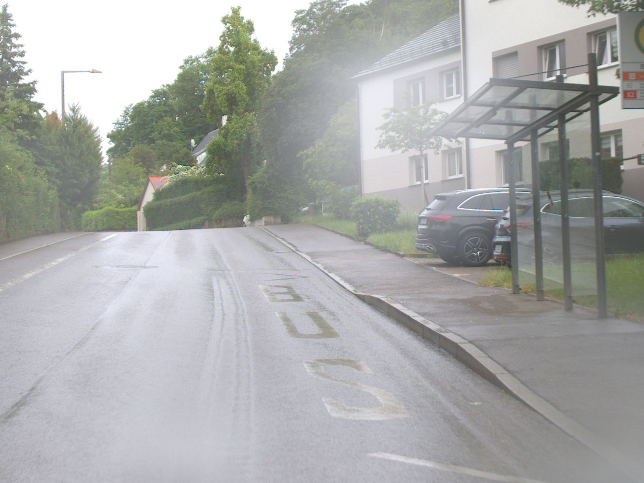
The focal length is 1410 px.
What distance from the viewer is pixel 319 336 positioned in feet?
53.9

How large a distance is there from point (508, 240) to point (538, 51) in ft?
52.5

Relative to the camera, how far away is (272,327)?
688 inches

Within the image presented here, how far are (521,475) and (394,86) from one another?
150 ft

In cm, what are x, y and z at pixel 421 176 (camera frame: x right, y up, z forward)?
(365, 234, 5165)

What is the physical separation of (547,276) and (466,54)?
28611mm

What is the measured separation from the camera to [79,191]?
66295 mm

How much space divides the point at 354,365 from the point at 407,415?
10.2 ft

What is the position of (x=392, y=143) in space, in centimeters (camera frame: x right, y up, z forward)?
(233, 321, 4682)

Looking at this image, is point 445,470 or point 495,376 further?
point 495,376

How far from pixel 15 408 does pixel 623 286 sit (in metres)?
10.3

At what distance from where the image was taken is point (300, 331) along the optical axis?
675 inches

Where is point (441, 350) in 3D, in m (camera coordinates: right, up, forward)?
(1.27, -1.16, 15.14)

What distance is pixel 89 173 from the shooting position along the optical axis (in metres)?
66.8

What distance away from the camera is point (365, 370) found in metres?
13.1

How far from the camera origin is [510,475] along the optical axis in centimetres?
821

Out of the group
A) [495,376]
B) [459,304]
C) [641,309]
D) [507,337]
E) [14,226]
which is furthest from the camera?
[14,226]

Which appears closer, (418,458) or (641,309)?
(418,458)

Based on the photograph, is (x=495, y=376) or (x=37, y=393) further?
(x=495, y=376)

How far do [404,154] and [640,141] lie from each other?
16892mm

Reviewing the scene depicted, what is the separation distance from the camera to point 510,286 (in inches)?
907

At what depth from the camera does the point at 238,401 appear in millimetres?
11156

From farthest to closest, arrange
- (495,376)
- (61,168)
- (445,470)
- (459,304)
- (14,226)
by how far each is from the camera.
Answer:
1. (61,168)
2. (14,226)
3. (459,304)
4. (495,376)
5. (445,470)
